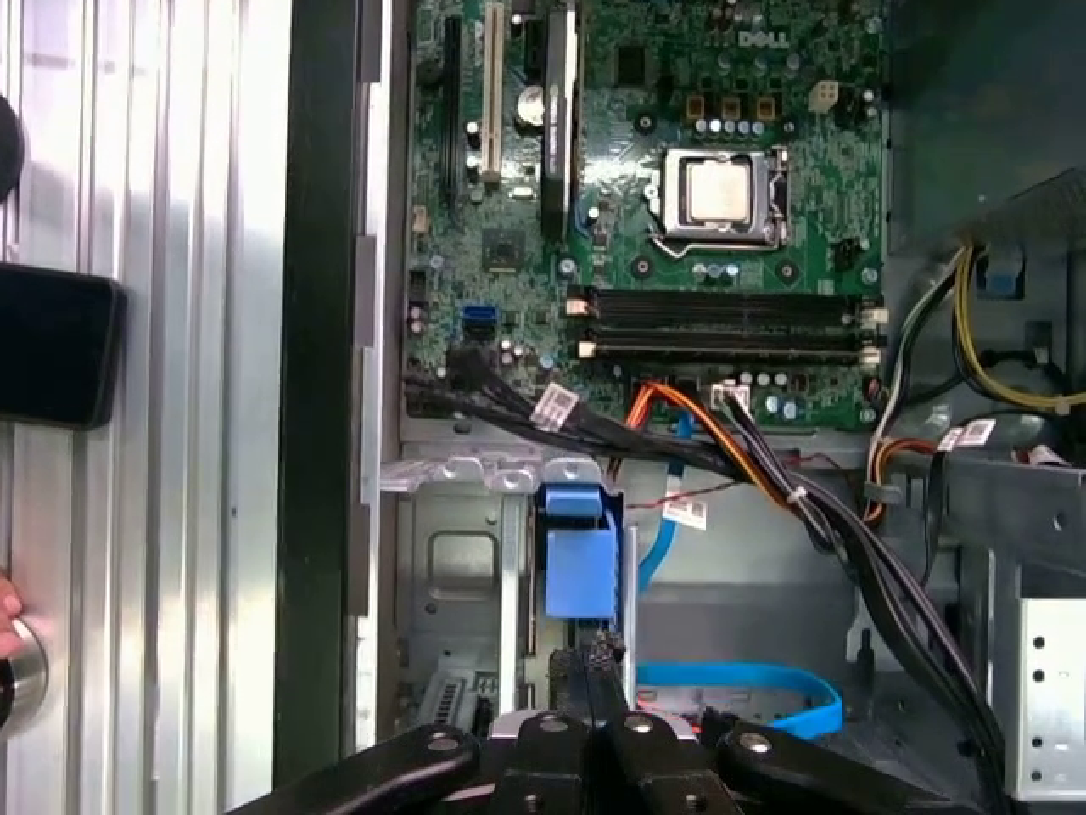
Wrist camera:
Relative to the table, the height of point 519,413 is 7.5 cm.
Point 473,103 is 1.9 cm above the table.
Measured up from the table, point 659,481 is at 5.1 cm.
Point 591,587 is 15.4 cm above the table.
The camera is 35.6 cm above the table.
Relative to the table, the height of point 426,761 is 25.5 cm.
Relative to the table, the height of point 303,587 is 17.3 cm.
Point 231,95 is 0.0 cm above the table.
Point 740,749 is 24.8 cm above the table.
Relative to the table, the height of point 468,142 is 1.9 cm.
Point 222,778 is 0.0 cm above the table.
